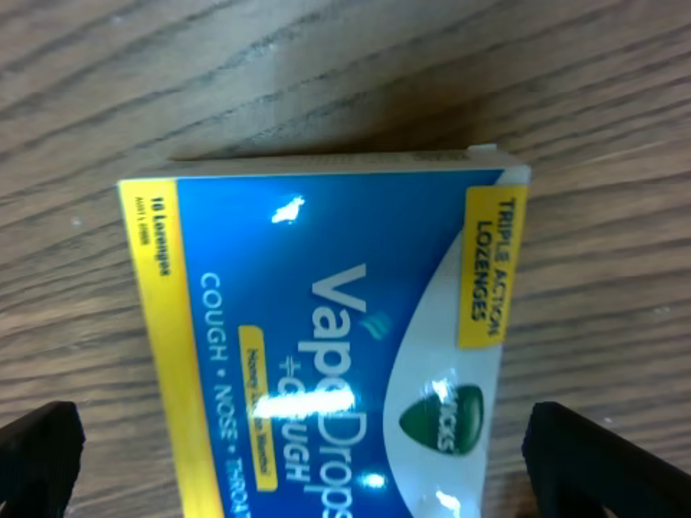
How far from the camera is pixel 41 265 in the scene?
0.128 m

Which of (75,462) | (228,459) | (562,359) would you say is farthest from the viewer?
(562,359)

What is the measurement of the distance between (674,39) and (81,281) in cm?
16.0

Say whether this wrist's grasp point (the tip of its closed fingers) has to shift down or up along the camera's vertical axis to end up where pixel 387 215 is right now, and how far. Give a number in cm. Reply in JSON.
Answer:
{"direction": "up", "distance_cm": 4.3}

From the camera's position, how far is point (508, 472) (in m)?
0.155

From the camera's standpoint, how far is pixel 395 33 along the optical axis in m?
0.107

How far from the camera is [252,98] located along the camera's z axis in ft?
0.367

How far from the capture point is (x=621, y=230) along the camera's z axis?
0.125 meters

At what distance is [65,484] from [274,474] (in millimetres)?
49

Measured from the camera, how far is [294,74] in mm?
110

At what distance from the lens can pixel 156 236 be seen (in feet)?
0.307

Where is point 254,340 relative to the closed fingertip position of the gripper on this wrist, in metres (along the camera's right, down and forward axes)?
(-0.010, -0.017, 0.007)

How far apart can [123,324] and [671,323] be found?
0.154 metres

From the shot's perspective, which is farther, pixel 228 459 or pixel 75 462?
pixel 228 459

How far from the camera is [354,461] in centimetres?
11.4

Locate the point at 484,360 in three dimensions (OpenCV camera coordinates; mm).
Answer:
(29, 22, 103)

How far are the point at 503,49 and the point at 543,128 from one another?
0.069 feet

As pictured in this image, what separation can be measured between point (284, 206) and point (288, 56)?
41mm

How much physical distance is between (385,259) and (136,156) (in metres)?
0.071

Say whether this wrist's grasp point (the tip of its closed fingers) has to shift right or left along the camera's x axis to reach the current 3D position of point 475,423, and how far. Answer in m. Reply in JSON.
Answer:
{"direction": "right", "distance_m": 0.039}

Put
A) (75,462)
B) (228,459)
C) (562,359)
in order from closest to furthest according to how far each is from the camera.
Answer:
(75,462) → (228,459) → (562,359)

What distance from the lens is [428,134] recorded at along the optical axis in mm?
115

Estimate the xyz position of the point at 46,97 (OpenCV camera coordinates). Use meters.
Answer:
(-0.076, -0.041, 0.110)

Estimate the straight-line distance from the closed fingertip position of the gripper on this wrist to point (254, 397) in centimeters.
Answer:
1.7

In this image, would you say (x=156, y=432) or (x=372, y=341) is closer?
(x=372, y=341)

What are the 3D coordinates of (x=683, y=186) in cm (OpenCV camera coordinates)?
(8.1, -1.8, 12.1)

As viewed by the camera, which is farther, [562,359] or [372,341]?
[562,359]
